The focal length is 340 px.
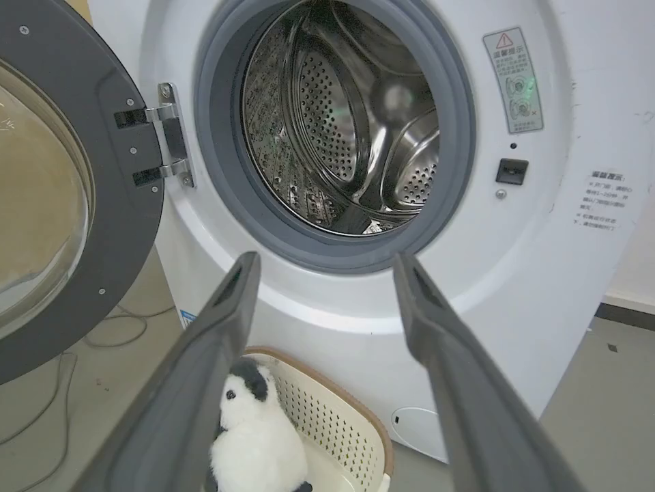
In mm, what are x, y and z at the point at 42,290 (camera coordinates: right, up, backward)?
(-337, -52, -379)

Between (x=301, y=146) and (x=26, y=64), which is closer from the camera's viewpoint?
(x=26, y=64)

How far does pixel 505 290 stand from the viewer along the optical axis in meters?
0.34

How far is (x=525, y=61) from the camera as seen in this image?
25.6 cm

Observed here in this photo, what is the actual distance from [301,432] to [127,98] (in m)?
0.56

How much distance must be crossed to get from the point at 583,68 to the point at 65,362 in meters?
1.00

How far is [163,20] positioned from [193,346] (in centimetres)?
44.7

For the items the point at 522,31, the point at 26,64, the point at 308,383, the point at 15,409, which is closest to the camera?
the point at 522,31

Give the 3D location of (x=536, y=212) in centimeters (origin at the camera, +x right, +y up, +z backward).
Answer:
(18.8, 3.0, -30.0)

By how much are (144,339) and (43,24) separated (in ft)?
2.22

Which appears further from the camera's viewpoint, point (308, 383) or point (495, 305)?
point (308, 383)

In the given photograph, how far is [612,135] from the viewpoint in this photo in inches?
9.41

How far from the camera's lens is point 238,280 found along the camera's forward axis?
9.8 centimetres

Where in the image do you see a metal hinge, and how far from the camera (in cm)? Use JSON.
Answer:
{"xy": [172, 137], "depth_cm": 45.0}

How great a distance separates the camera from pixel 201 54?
15.10 inches

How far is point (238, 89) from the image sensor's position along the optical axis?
17.38 inches

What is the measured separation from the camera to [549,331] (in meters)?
0.33

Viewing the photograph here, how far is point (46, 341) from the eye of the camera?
1.316 feet

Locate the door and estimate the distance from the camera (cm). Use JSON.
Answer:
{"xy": [111, 226], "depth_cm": 41.7}

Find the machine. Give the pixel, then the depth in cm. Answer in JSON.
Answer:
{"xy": [540, 272], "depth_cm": 31.1}
